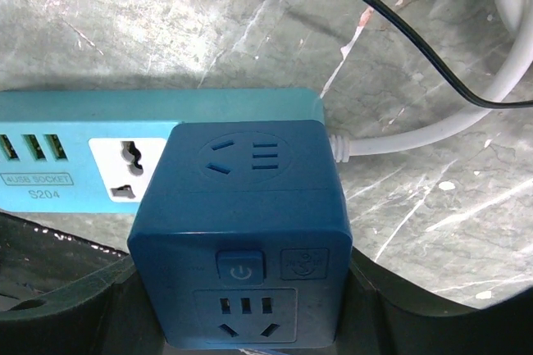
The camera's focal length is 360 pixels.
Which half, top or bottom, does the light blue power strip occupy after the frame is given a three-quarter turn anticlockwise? top
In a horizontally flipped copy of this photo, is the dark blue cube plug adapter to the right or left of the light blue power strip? left
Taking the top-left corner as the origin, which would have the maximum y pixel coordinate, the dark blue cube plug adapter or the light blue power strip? the dark blue cube plug adapter
